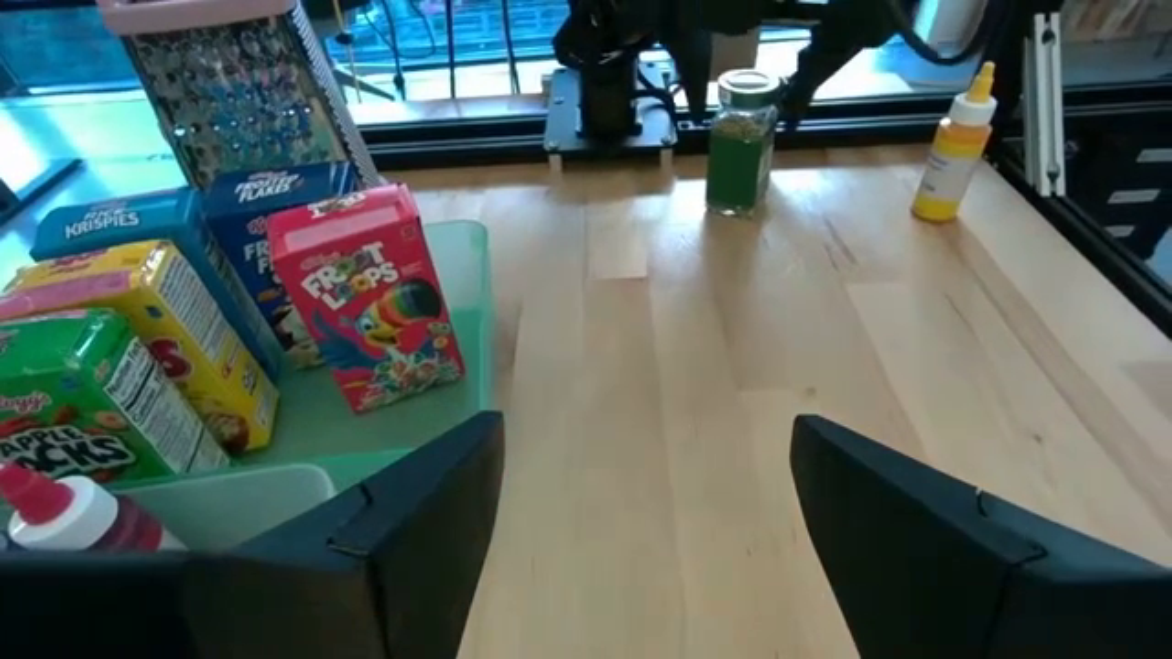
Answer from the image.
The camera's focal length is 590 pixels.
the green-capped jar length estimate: 0.111m
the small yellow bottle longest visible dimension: 0.120m
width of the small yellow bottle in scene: 0.036m
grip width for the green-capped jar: 0.050m
